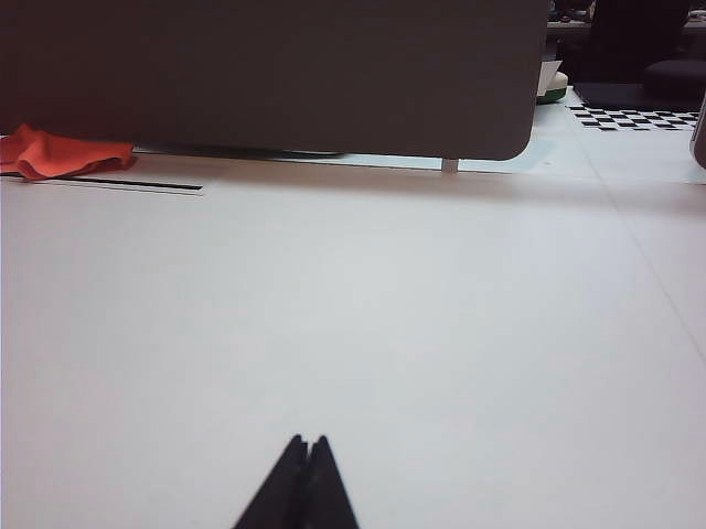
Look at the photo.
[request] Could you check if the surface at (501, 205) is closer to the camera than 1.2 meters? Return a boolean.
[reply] true
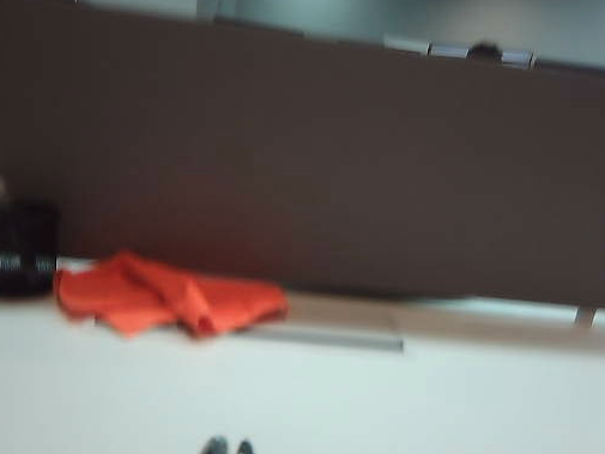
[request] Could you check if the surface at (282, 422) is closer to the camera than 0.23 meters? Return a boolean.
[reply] false
